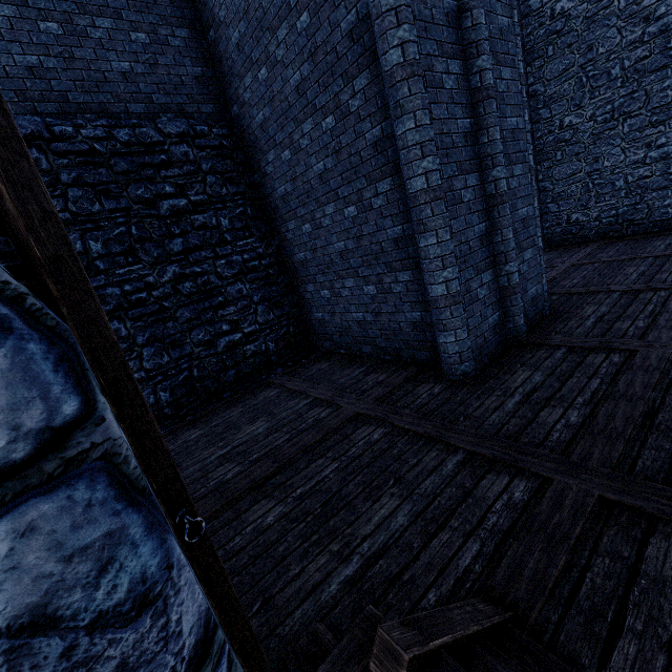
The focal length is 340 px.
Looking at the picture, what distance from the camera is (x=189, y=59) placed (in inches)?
294

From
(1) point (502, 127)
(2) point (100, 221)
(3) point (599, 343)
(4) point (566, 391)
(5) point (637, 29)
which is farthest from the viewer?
(5) point (637, 29)

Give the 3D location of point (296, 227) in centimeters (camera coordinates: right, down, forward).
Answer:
(-90, -248, 768)

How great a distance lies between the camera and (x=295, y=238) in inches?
311

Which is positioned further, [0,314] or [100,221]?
[100,221]

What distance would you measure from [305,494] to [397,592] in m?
1.51

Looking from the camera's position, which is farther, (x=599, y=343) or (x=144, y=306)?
(x=144, y=306)

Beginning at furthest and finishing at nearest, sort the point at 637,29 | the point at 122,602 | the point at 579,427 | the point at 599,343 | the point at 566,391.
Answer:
the point at 637,29 → the point at 599,343 → the point at 566,391 → the point at 579,427 → the point at 122,602

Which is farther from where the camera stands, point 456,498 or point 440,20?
point 440,20

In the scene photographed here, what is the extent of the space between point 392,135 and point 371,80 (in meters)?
0.84

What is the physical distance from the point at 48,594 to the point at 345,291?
6.61 metres

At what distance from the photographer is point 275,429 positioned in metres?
5.36

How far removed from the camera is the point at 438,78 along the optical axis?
447 centimetres

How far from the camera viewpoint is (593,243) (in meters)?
12.1

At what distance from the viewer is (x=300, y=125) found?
20.9 ft

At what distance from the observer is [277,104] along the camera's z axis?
6.62 metres

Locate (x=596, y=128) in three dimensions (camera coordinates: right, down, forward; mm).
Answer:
(9009, -7160, 11602)

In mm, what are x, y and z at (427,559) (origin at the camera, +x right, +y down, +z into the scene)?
(728, 1769, 2664)

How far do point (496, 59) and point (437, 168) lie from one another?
2516mm

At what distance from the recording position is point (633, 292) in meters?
6.78

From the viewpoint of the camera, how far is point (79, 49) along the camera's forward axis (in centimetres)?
631

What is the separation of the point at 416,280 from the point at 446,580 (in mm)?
4228

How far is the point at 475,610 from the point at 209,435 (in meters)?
4.87
